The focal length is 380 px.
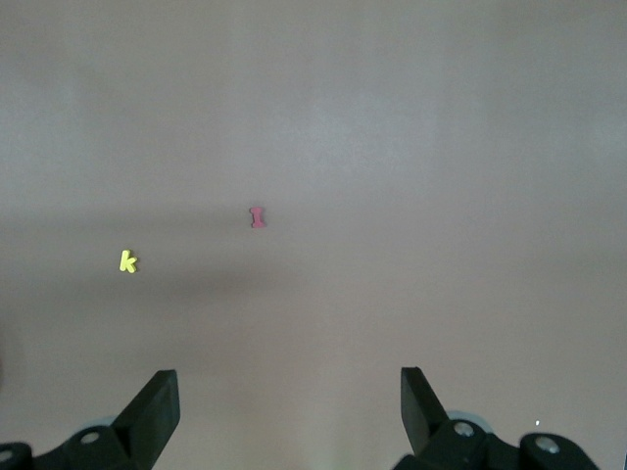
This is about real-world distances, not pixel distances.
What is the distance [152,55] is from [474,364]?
72.9 centimetres

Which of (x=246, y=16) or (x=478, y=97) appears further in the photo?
(x=478, y=97)

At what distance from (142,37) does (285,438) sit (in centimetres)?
68.4

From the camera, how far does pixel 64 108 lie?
1.801 ft

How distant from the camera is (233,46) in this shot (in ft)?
1.817

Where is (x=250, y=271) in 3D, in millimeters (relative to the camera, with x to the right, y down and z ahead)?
(-105, 57, 610)

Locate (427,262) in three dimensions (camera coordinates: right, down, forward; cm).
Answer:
(18.7, 4.4, 63.3)

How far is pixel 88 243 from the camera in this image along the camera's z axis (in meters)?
0.583

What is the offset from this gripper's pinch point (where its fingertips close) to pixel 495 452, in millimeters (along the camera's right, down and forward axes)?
(58, -2, -64)

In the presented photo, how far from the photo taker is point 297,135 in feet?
1.910

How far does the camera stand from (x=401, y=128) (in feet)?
1.947

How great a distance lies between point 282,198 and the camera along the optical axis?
596 millimetres

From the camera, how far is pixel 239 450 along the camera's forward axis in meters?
0.662

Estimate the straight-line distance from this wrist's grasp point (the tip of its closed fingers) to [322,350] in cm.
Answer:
49.8

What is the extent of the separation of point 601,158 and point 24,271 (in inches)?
37.32

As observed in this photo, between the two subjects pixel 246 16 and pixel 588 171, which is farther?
pixel 588 171

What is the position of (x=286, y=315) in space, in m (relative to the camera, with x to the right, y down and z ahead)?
(-0.048, 0.131, 0.628)

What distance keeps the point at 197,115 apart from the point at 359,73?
0.827ft

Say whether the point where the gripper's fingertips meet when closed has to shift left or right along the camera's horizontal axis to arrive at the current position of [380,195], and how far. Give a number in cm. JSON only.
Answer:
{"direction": "right", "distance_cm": 11.4}

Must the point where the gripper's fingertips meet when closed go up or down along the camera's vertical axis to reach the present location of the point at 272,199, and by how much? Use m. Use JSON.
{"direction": "up", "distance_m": 0.118}

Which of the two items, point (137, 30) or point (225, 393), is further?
point (225, 393)

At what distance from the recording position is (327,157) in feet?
1.940

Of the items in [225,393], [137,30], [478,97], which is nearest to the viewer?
[137,30]

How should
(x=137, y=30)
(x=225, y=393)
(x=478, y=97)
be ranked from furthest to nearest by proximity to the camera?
(x=225, y=393) → (x=478, y=97) → (x=137, y=30)

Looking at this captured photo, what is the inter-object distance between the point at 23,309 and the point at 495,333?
78.4 cm

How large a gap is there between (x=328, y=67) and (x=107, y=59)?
1.057 ft

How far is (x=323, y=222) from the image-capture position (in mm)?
607
